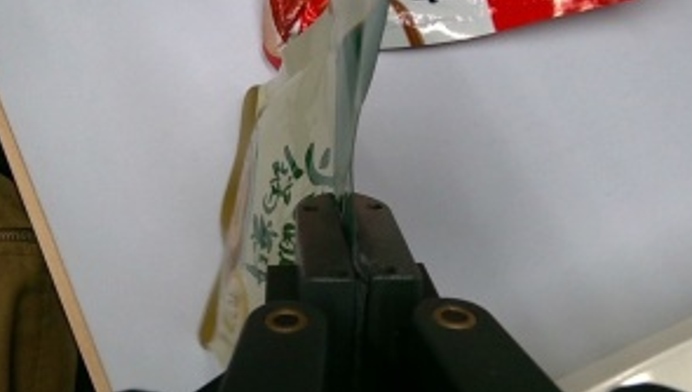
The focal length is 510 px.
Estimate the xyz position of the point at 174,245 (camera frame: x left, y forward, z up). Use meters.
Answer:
(0.085, 0.246, -0.024)

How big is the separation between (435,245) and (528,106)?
0.084 m

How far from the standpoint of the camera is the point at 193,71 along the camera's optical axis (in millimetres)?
264

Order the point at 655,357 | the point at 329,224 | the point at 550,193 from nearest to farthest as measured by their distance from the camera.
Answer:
the point at 329,224
the point at 655,357
the point at 550,193

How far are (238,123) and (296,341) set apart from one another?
207 mm

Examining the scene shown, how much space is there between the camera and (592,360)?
23.8 cm

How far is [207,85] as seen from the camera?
263 millimetres

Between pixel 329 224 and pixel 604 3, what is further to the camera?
pixel 604 3

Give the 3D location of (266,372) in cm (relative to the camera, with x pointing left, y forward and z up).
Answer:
(1.0, 6.0, -2.1)

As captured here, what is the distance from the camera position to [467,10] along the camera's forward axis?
266 millimetres

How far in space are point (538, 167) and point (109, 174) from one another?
215mm

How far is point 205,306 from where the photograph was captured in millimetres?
240

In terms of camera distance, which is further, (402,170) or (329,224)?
(402,170)

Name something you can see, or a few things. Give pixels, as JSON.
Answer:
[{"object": "pouch", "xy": [292, 188]}]

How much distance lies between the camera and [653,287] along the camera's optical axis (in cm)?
24.5

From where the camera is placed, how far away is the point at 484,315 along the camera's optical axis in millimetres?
75

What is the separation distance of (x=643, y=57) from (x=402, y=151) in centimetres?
12.9

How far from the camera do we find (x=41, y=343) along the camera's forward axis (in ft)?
0.821
